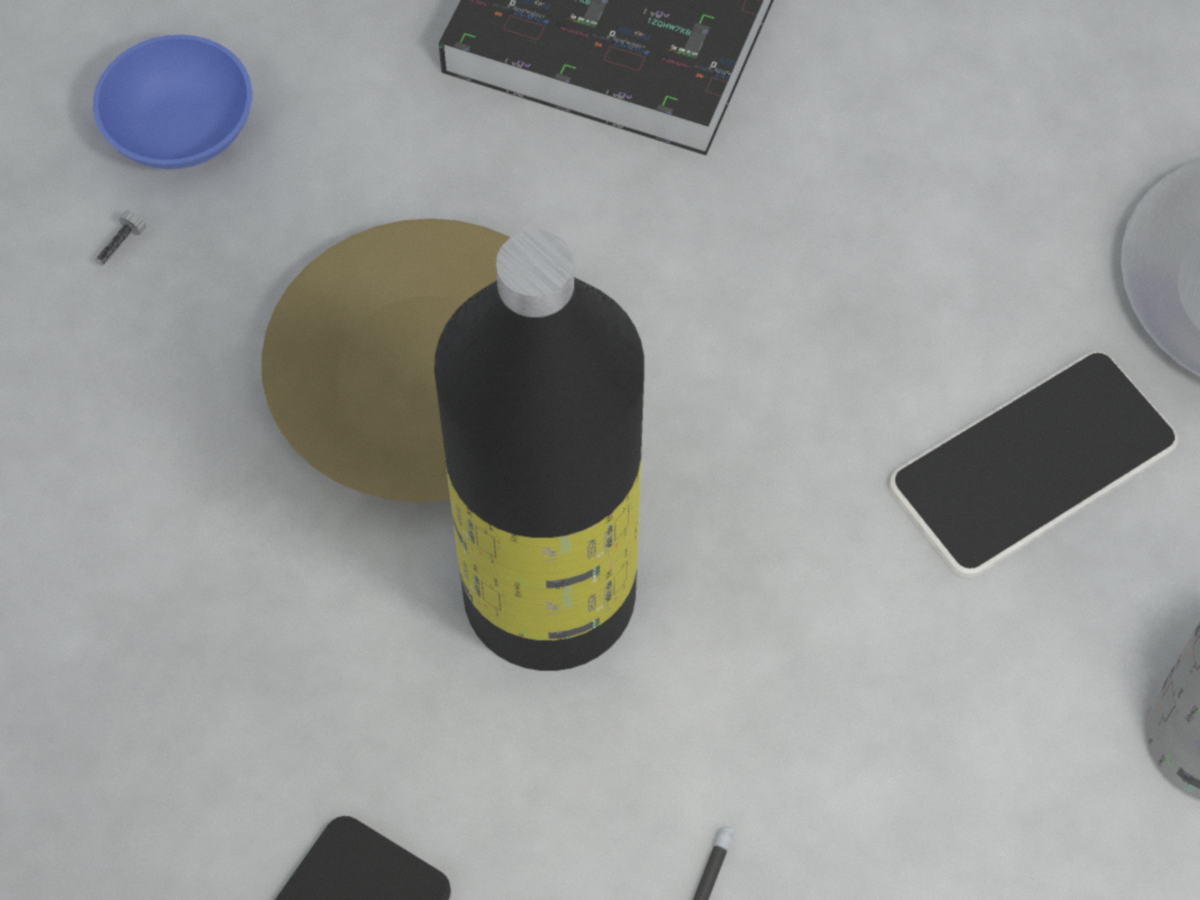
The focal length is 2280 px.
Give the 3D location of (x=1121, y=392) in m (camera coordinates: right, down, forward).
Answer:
(0.275, -0.030, 1.199)

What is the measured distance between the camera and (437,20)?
52.04 inches

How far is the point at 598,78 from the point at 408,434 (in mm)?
235

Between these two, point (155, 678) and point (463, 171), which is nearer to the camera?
point (155, 678)

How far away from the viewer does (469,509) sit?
100.3 cm

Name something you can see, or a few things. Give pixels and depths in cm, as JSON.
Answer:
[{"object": "bowl", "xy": [173, 101], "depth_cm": 129.0}, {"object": "bottle", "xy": [543, 457], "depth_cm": 92.9}]

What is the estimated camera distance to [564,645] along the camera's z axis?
110.7 centimetres

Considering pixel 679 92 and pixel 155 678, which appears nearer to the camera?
pixel 155 678

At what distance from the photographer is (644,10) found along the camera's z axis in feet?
4.23

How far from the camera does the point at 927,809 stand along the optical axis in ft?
3.61

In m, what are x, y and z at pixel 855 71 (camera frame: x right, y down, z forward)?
(0.147, -0.217, 1.305)

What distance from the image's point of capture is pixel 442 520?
117.3 cm

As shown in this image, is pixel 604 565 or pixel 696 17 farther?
pixel 696 17

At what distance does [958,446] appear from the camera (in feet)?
3.88

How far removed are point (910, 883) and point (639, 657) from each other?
6.81 inches

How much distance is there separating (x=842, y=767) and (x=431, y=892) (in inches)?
8.21

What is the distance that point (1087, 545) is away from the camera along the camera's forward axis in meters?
1.17

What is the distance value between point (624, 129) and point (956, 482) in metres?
0.28
